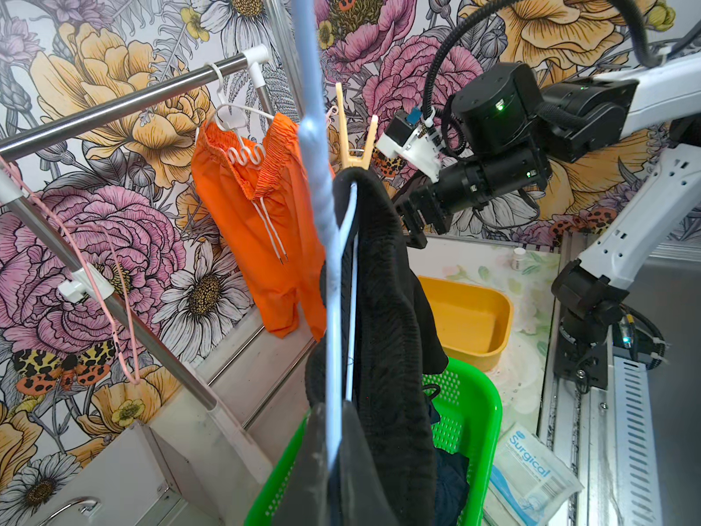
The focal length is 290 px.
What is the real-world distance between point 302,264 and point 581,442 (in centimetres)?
55.0

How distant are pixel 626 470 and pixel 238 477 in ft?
1.96

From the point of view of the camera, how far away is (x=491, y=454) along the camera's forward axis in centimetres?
39.0

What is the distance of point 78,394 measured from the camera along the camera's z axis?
0.57 meters

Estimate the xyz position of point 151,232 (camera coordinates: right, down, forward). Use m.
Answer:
(-0.449, -0.064, 0.638)

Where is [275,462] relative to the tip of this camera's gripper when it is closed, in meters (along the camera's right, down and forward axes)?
(-0.133, 0.292, 0.444)

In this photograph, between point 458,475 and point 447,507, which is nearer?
point 447,507

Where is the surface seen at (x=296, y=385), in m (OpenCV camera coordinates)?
(-0.121, 0.251, 0.647)

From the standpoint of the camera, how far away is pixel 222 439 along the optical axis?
595 mm

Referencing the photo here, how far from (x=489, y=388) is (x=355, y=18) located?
2.686ft

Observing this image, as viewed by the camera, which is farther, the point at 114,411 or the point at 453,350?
the point at 114,411

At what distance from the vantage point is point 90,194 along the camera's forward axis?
541 millimetres

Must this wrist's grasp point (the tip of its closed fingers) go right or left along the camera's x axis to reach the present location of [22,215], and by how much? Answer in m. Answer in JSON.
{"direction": "left", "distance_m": 0.384}

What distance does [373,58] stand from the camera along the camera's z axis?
76.6 centimetres

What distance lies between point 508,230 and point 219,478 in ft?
2.94

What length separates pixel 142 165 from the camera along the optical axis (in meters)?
0.61

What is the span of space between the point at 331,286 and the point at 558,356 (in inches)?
24.21

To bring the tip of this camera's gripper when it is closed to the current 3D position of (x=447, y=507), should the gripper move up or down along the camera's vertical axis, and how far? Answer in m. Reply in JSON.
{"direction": "down", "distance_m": 0.240}

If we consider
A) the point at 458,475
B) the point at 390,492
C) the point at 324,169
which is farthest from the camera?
the point at 458,475

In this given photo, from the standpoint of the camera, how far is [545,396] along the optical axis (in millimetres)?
521

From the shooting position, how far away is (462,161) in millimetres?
357

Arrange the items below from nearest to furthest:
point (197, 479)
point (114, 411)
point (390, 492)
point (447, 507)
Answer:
1. point (390, 492)
2. point (447, 507)
3. point (197, 479)
4. point (114, 411)

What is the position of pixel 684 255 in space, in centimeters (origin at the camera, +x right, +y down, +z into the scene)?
(68.9, -1.5, 64.9)

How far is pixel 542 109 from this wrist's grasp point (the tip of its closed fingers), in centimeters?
33.6

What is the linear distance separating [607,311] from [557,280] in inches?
3.01

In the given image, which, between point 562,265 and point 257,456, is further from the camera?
point 562,265

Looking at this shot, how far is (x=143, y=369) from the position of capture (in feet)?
2.18
